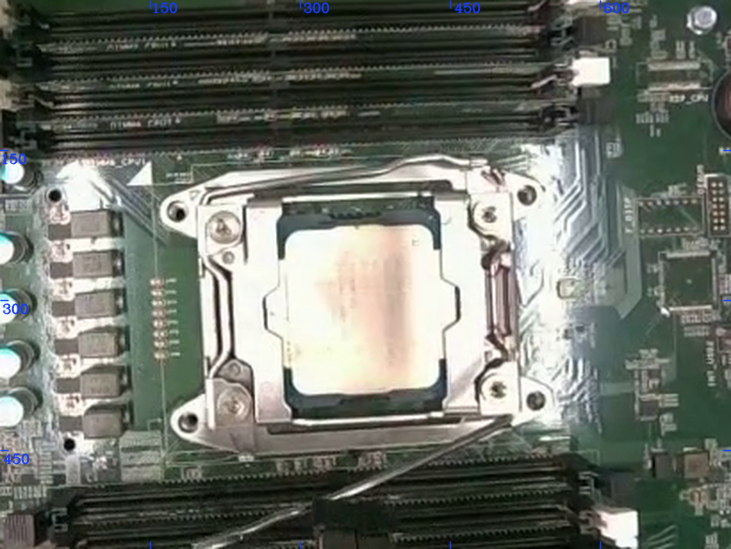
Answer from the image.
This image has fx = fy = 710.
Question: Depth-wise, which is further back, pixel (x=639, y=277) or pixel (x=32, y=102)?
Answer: pixel (x=639, y=277)

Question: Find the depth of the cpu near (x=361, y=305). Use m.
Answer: 0.185 metres

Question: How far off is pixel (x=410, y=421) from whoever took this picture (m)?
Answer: 0.192 metres

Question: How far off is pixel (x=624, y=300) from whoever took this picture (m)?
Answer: 0.203 metres

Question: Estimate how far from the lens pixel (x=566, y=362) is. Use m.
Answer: 0.201 metres

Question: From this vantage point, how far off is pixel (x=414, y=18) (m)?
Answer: 0.190 metres

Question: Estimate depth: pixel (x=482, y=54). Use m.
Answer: 0.192 metres

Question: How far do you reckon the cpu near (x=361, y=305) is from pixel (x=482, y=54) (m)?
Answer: 0.075 metres

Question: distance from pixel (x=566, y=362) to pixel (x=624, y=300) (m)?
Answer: 0.024 metres

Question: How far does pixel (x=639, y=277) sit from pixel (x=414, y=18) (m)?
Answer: 0.095 metres

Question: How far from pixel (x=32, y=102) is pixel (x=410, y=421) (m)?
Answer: 0.128 metres

